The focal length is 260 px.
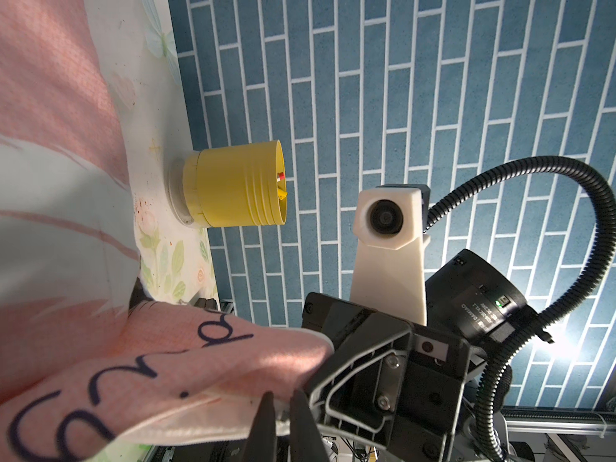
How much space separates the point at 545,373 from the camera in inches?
23.54

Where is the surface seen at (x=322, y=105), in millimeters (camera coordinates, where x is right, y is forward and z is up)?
(23, 464, 204)

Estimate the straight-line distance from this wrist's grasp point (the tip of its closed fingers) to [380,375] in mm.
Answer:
72

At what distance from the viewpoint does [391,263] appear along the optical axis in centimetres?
16.2

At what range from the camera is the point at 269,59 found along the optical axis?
0.45 metres

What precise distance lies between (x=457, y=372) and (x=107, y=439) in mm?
161

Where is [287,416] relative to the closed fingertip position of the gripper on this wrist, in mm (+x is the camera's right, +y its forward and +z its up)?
(0, 2, -11)

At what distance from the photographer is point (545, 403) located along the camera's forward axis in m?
0.62

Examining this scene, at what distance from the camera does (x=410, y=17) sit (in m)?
0.43

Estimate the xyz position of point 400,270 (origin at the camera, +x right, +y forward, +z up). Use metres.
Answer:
(0.055, 0.160, -0.023)

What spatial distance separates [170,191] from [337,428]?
336 millimetres

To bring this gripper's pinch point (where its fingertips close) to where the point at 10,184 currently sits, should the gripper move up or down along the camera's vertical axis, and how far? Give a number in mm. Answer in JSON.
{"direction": "up", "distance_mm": 69}

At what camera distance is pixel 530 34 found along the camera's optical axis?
437 millimetres

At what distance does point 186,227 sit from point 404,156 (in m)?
0.39

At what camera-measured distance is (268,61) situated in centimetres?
44.7

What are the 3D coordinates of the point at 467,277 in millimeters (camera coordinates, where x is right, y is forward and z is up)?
(126, 217, -35)

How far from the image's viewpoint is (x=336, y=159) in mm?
486

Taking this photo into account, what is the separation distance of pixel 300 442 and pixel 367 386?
87 mm

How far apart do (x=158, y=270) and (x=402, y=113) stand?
44.9cm

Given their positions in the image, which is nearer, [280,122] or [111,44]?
[111,44]

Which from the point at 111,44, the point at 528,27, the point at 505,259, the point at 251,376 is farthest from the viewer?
the point at 505,259

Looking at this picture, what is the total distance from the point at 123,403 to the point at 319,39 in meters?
0.51

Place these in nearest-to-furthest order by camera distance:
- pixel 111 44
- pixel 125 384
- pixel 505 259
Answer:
1. pixel 125 384
2. pixel 111 44
3. pixel 505 259

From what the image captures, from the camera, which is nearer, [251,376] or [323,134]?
[251,376]

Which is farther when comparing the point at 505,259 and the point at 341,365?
the point at 505,259

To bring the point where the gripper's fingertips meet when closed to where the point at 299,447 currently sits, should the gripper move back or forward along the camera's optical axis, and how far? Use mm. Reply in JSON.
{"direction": "back", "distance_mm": 29}

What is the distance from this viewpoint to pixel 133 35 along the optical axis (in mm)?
292
